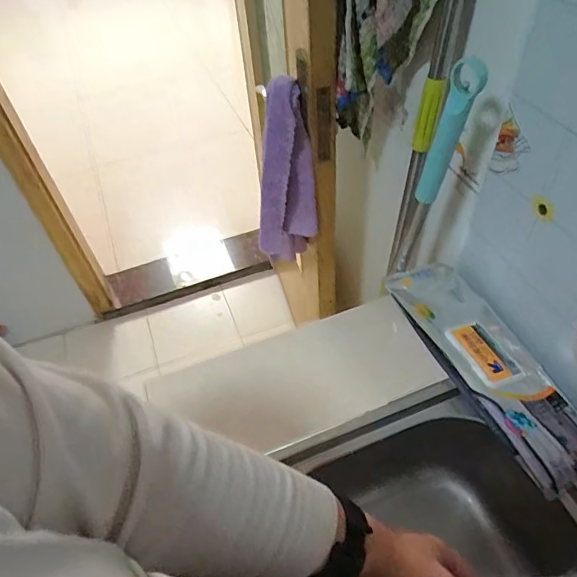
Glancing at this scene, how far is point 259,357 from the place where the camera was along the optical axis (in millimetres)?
709

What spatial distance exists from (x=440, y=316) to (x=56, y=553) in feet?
1.986

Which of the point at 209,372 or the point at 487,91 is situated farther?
the point at 209,372

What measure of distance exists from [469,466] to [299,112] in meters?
0.573

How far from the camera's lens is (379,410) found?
609mm

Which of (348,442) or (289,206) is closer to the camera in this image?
(348,442)

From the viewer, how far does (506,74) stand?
1.708 feet

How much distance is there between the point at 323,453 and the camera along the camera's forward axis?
592 mm

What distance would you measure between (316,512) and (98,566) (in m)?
0.177

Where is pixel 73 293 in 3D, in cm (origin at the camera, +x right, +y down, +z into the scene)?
(-93.0, 2.3, 204.7)

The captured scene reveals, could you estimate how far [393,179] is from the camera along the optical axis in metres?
0.893

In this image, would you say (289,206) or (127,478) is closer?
(127,478)

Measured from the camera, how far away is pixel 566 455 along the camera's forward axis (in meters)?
0.520

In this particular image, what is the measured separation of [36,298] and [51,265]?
166mm

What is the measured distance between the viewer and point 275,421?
68.1 centimetres

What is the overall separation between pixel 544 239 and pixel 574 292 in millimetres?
71

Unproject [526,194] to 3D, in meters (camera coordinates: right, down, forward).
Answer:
(0.283, -0.112, 0.558)

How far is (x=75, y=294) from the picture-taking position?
2.046 metres

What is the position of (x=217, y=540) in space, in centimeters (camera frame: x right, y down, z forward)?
(-4.7, 16.9, 30.9)

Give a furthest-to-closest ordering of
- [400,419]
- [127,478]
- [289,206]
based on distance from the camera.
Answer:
[289,206], [400,419], [127,478]

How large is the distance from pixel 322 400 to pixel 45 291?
5.773 ft

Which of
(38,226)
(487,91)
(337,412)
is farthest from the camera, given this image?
(38,226)

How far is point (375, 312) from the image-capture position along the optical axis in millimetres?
713
